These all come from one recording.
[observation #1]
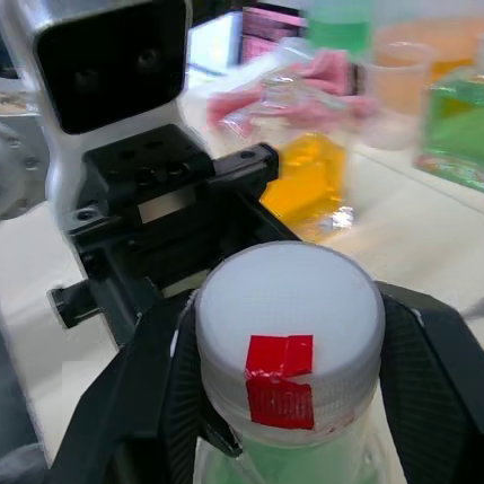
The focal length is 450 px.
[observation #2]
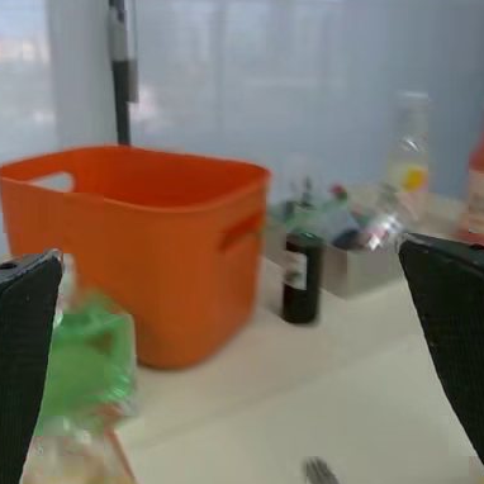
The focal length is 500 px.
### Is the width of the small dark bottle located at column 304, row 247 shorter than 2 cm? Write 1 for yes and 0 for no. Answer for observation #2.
0

